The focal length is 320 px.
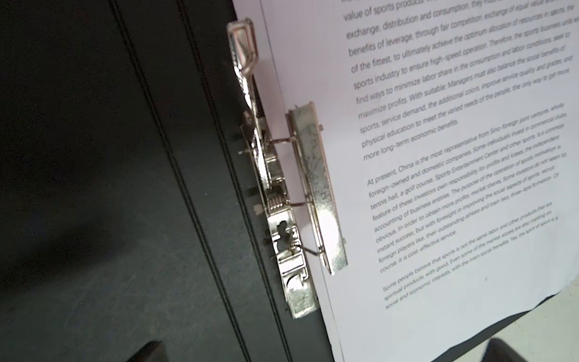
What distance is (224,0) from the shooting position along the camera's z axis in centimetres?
11.7

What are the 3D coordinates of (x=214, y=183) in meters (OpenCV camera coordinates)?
(-0.030, 0.001, 0.135)

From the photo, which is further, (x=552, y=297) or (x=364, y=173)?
(x=552, y=297)

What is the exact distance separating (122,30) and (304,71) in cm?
6.5

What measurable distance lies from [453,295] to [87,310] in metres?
0.206

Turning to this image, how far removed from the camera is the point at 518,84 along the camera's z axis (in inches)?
6.74

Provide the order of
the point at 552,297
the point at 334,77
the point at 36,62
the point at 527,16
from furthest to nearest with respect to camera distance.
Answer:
the point at 552,297 → the point at 527,16 → the point at 334,77 → the point at 36,62

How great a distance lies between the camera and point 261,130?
13.4cm

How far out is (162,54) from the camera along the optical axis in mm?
116

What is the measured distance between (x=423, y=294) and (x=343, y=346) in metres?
0.060

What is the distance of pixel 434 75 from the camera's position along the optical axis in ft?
0.502

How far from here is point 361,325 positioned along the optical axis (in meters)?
0.185

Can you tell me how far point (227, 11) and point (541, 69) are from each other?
0.588 ft

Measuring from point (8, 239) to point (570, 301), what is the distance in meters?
0.397

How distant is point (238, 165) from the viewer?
0.446 feet

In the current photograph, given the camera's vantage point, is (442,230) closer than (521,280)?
Yes

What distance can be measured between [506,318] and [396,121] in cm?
19.6

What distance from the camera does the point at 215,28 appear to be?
119 mm

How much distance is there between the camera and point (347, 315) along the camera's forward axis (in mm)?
179

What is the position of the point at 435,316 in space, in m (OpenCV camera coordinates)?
(0.100, 0.086, 0.205)

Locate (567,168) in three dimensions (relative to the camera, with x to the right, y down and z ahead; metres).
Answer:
(0.198, -0.009, 0.206)

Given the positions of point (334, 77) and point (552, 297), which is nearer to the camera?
point (334, 77)

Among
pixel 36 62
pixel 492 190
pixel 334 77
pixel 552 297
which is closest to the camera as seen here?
pixel 36 62
